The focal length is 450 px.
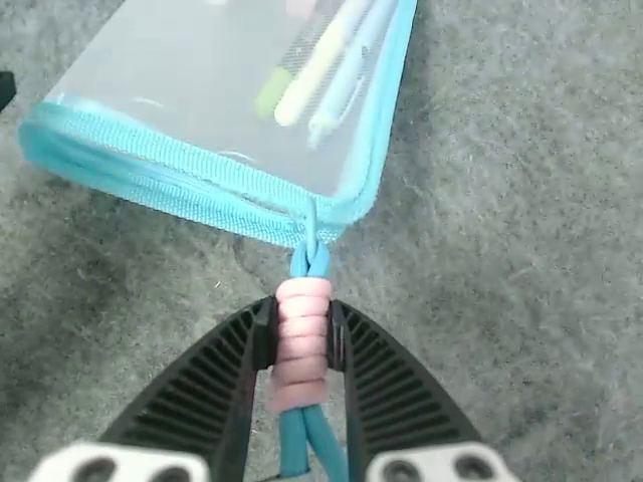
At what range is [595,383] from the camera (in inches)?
10.35

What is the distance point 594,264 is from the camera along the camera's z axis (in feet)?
0.900

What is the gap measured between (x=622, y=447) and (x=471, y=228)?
15.2 cm

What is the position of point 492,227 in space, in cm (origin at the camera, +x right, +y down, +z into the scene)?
(9.6, -0.8, 27.1)

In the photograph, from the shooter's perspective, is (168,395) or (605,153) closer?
(168,395)

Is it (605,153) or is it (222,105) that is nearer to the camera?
(222,105)

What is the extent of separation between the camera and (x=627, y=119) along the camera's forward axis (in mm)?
298

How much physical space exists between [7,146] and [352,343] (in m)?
0.238

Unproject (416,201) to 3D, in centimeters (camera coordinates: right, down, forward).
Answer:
(5.0, -2.4, 26.8)

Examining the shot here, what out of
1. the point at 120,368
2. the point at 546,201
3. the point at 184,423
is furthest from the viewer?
the point at 546,201

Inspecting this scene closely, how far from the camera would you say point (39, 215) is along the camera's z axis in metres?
0.243

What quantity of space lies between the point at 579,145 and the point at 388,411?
262 millimetres

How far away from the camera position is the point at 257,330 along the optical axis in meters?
0.116

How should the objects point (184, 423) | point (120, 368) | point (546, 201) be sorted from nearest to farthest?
point (184, 423) < point (120, 368) < point (546, 201)

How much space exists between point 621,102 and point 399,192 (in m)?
0.167

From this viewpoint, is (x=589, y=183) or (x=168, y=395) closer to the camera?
(x=168, y=395)

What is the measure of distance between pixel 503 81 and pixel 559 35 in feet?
0.192

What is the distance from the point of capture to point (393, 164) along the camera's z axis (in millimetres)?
270

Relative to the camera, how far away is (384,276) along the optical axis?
0.850 ft

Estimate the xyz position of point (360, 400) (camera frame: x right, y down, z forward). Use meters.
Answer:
(0.006, 0.033, 0.094)

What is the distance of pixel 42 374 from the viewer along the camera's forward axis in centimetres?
23.3

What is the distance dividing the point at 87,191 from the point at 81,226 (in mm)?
20

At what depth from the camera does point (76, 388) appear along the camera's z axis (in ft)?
0.767
